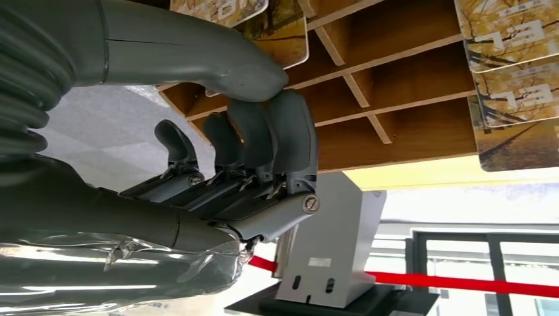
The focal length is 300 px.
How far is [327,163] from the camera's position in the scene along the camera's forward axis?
0.214m

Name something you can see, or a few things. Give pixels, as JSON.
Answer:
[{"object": "wooden tray", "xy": [395, 99]}]
